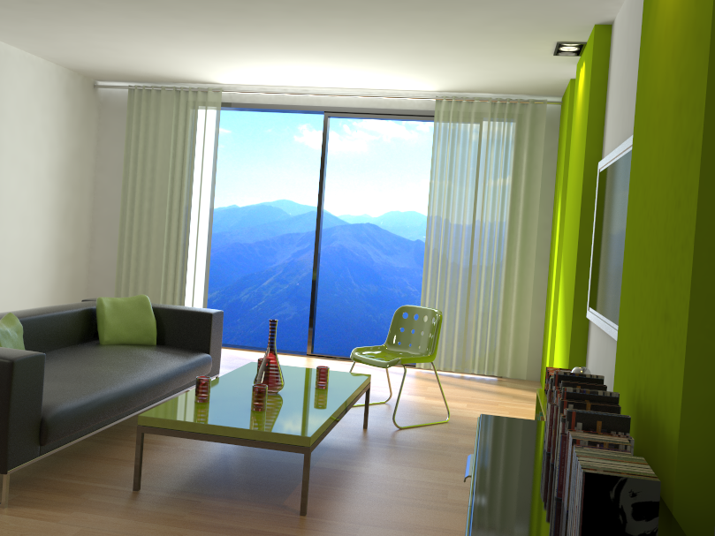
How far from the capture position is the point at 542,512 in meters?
1.97

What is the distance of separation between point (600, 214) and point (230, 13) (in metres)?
2.68

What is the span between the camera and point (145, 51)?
6433 mm

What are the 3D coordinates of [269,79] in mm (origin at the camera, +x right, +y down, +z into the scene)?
(-831, -1770, 7302)

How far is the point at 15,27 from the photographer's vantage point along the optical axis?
5.89 metres

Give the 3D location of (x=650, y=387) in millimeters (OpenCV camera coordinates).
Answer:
(892, 362, 2423)

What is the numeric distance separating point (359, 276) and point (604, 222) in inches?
383

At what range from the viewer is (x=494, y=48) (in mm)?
5565

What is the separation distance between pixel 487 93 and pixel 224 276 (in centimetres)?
753

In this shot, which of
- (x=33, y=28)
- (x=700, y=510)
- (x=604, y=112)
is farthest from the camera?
(x=33, y=28)

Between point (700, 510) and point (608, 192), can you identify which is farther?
point (608, 192)

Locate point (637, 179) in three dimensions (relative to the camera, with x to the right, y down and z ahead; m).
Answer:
(1.03, -0.33, 2.91)

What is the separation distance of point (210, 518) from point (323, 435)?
2.12 feet

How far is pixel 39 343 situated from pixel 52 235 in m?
2.99

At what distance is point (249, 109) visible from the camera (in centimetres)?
784

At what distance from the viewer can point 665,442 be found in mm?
2176

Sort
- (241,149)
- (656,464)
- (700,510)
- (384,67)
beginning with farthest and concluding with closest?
(241,149) > (384,67) > (656,464) > (700,510)

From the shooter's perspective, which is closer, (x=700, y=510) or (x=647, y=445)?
(x=700, y=510)

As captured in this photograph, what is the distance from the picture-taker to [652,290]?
98.4 inches

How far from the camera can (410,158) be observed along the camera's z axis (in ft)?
45.1

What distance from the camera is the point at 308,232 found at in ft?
45.6

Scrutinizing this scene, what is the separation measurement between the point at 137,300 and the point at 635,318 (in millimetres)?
3682

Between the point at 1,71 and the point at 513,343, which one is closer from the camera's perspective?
the point at 1,71
